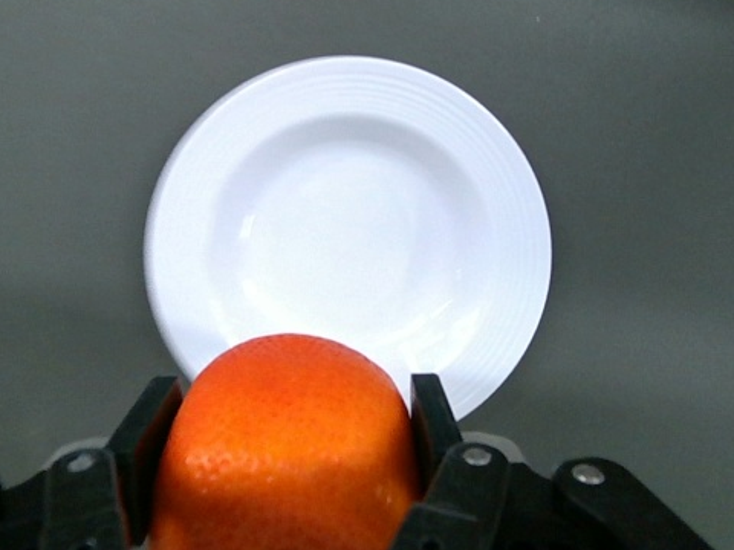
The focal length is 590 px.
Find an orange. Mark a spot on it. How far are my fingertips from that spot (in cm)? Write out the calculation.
Where the fingertips would meet: pixel (297, 427), depth ≈ 16.4 cm
Orange: pixel (286, 449), depth ≈ 12.2 cm
Ahead = object depth - fingertip depth = 12.2 - 16.4 = -4.2 cm
Right of the fingertips ≈ 0.0 cm
Down from the fingertips ≈ -1.1 cm
Distance = √(ahead² + right² + down²) = √((-4.2)² + 0.0² + (-1.1)²) = 4.3 cm
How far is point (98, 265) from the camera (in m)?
0.370
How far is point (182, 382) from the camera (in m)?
0.378
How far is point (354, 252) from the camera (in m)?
0.357
